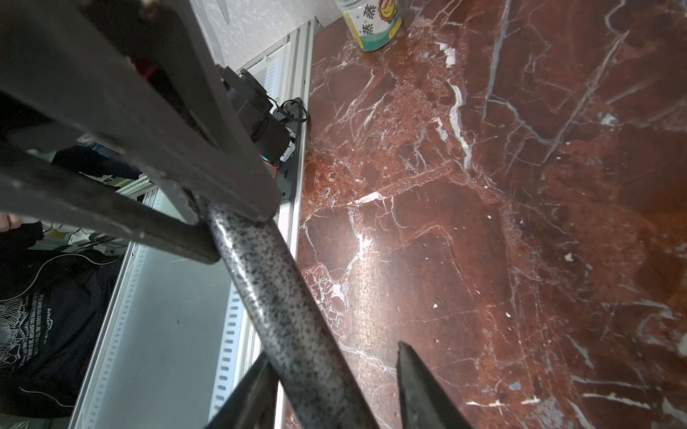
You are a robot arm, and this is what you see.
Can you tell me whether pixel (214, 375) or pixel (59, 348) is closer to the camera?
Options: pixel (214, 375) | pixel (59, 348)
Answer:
pixel (214, 375)
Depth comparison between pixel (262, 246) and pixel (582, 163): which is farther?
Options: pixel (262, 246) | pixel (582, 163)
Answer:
pixel (582, 163)
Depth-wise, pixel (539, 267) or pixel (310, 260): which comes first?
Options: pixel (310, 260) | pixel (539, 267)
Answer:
pixel (539, 267)
